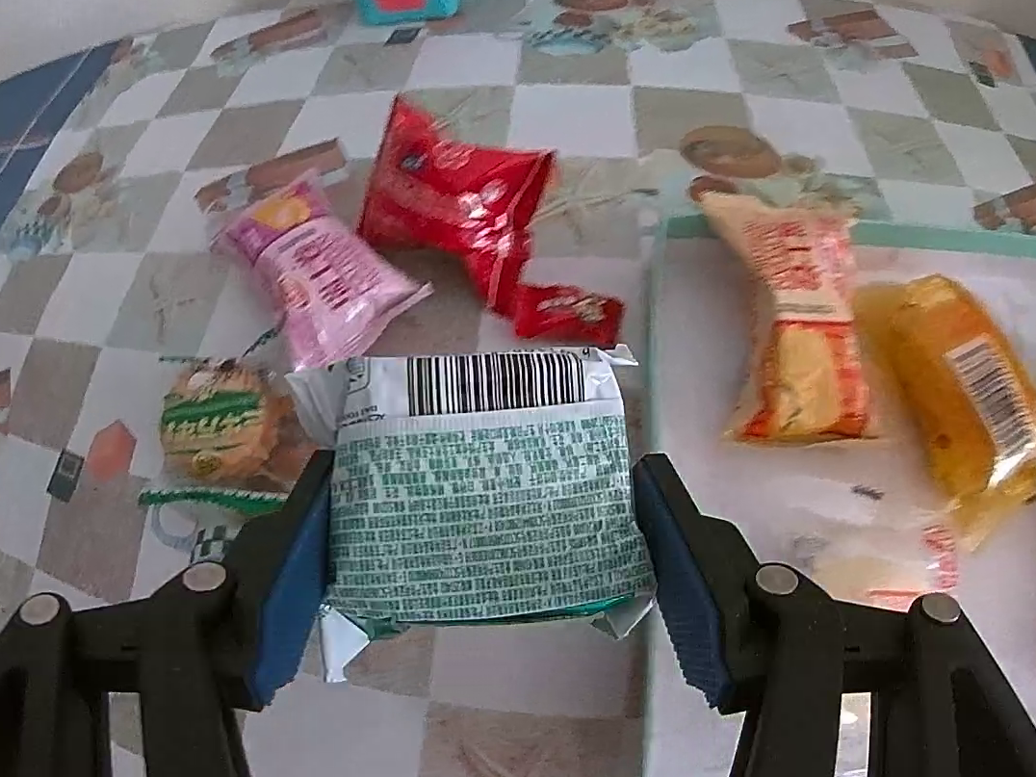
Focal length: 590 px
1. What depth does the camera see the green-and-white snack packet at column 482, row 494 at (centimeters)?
9.8
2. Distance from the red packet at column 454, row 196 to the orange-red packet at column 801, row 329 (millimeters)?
133
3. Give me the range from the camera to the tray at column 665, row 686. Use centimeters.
16.1
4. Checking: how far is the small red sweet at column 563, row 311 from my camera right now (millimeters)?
227
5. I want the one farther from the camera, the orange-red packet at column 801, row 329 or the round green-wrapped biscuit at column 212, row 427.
round green-wrapped biscuit
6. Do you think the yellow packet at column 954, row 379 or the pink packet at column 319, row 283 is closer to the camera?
yellow packet
